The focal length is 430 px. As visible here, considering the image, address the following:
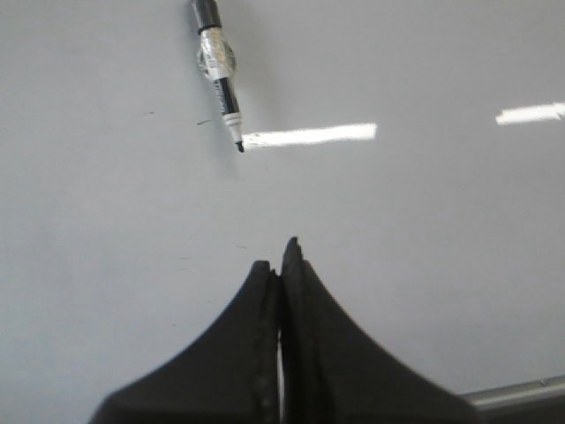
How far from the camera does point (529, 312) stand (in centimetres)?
39.8

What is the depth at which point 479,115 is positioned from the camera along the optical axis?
0.387m

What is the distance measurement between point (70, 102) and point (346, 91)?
22.3 centimetres

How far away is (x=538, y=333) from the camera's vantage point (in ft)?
1.313

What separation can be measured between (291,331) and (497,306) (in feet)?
1.192

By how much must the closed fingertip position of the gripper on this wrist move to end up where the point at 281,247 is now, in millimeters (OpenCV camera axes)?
(-1, 12, 250)

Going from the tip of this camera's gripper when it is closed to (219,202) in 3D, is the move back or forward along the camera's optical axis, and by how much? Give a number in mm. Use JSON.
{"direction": "forward", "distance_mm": 243}

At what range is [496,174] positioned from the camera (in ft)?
1.277

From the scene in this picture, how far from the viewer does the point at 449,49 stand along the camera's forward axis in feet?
1.254

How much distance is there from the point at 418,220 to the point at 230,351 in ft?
1.103

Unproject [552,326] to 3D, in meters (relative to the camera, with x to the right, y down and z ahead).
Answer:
(0.246, 0.121, 0.402)

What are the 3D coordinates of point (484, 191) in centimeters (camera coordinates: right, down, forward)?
(17.8, -0.2, 38.8)

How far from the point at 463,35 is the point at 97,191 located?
1.101 ft

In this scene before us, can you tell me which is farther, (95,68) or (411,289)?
(411,289)

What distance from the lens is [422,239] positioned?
0.382 metres

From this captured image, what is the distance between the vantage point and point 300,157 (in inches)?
14.47

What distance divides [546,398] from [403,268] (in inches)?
7.27

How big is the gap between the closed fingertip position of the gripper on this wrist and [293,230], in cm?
25.2

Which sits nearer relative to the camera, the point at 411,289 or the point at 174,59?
the point at 174,59

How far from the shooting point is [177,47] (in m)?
0.354

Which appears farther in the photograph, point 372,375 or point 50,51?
point 50,51

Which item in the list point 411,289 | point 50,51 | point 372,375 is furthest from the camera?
point 411,289

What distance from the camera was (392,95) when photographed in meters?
0.377

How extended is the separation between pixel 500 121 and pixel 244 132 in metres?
0.227

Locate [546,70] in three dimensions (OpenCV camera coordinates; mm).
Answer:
(235, -111, 393)

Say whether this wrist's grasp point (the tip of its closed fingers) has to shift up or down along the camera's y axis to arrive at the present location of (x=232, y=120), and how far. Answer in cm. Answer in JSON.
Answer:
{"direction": "up", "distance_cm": 8.9}

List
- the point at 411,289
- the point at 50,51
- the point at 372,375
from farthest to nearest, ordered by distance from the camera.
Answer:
the point at 411,289, the point at 50,51, the point at 372,375
